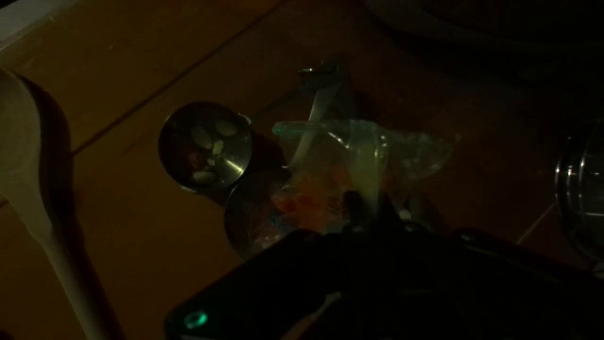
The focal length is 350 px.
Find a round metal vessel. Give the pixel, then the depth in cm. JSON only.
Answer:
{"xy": [234, 216], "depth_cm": 24.8}

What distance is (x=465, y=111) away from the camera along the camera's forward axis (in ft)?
1.057

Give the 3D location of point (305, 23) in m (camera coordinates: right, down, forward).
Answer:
(0.001, -0.120, 0.281)

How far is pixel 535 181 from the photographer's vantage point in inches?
13.55

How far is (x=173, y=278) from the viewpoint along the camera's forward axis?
256 mm

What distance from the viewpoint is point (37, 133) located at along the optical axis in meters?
0.223

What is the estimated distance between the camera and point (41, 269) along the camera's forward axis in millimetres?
233

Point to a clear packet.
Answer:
(325, 175)

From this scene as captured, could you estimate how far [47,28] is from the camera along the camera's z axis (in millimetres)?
233

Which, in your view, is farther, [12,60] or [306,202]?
[12,60]

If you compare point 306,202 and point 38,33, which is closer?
point 306,202

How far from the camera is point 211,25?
0.858ft

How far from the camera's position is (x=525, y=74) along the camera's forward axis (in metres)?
0.337

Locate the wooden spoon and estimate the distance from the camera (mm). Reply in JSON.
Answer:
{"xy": [19, 142], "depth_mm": 221}

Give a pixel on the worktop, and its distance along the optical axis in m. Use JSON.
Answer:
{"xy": [155, 274], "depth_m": 0.253}

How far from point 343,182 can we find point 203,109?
0.405 ft

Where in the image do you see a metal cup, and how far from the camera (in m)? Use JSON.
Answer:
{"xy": [229, 165], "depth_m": 0.258}

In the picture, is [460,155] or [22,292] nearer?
[22,292]

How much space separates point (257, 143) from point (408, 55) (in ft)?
0.509

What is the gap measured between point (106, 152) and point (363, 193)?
186 mm

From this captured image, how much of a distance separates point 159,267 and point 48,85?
0.146 meters

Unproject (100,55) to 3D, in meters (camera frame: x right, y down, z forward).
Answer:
(-0.142, -0.081, 0.242)
